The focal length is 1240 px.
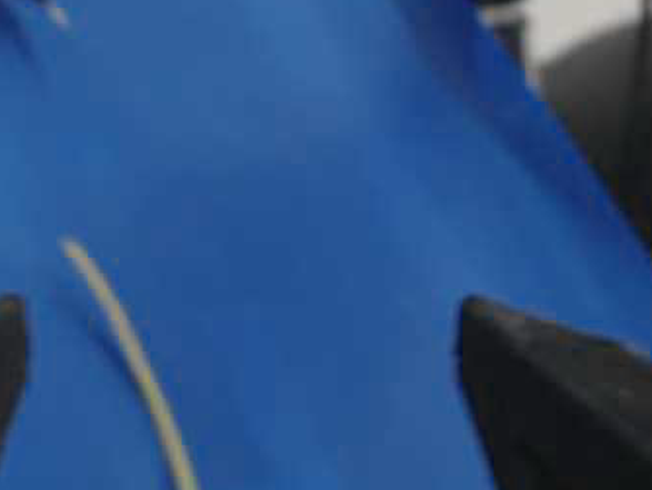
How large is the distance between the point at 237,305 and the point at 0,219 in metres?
0.070

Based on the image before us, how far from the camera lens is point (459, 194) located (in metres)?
0.373

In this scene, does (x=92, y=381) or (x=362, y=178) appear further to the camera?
(x=362, y=178)

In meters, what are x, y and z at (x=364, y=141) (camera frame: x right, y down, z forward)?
(0.011, -0.031, 0.377)

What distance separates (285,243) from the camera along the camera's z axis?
1.143 feet

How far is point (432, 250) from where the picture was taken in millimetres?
358

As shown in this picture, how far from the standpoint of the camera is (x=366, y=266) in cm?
34.9

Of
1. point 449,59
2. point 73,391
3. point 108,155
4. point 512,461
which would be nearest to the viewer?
point 512,461

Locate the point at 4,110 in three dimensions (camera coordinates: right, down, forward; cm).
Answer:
(-9.4, -4.0, 36.0)

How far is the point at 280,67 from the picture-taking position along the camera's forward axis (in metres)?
0.388

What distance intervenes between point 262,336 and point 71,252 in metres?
0.056

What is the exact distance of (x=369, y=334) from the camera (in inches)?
13.23

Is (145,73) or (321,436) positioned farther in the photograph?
(145,73)

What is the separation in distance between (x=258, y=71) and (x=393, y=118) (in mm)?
44

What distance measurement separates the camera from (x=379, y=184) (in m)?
0.369

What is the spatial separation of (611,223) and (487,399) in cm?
24.1

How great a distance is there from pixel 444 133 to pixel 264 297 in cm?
8.7

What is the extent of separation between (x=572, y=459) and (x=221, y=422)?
20.4 cm

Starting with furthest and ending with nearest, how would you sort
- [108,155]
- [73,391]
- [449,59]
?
[449,59] > [108,155] > [73,391]

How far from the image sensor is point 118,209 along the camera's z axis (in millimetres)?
345

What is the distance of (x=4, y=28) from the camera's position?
14.86 inches

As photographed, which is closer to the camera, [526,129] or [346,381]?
[346,381]

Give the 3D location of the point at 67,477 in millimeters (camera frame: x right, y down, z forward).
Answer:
(-63, 57, 298)
